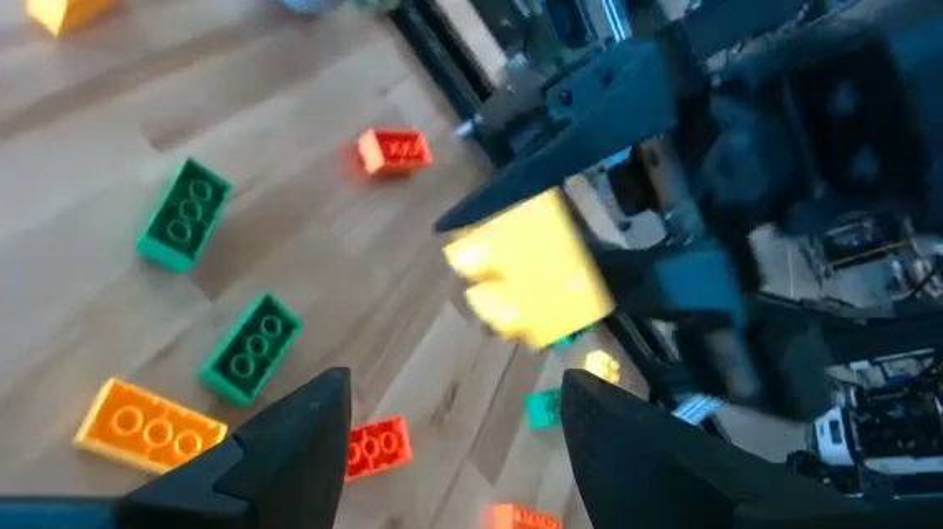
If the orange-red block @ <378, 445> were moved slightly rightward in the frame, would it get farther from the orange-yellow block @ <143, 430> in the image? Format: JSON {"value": "yes"}
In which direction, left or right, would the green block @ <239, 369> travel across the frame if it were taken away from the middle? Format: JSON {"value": "left"}
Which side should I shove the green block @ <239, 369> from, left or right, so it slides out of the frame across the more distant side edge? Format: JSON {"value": "left"}
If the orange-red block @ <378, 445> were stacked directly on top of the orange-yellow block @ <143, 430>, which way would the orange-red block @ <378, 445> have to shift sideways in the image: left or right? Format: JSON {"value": "left"}
